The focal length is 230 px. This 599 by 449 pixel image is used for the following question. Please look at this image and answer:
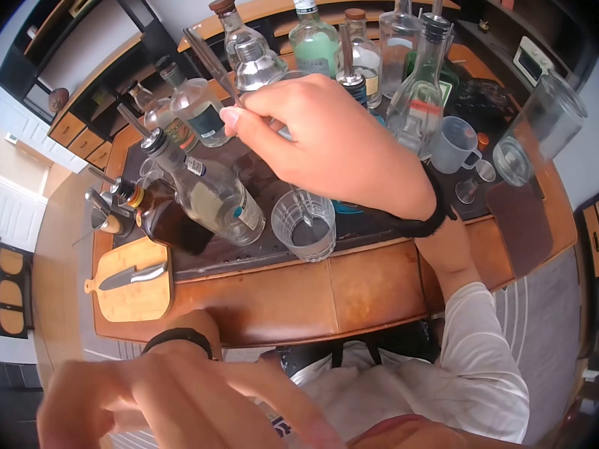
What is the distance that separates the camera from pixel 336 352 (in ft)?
1.579

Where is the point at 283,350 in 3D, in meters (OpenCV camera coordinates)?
(-0.043, 0.358, 0.582)

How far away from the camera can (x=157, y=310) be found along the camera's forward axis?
0.372 meters

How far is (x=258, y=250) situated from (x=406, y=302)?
0.261 metres

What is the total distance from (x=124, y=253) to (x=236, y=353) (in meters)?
0.779

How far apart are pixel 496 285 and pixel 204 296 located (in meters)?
0.524

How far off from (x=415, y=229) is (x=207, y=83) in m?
0.428

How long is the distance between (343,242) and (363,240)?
0.032 metres

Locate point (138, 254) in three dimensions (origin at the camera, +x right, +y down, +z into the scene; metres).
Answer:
(-0.358, 0.066, 0.419)

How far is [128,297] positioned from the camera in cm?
39.3

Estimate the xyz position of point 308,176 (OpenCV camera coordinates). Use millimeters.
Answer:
(5, -27, 130)

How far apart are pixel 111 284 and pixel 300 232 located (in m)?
0.487

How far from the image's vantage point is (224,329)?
0.356 metres

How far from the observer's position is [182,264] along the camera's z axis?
410mm

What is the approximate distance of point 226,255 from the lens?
0.401 meters

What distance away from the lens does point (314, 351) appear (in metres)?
0.515

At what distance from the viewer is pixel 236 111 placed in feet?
0.429

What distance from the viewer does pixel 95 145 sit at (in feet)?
4.117
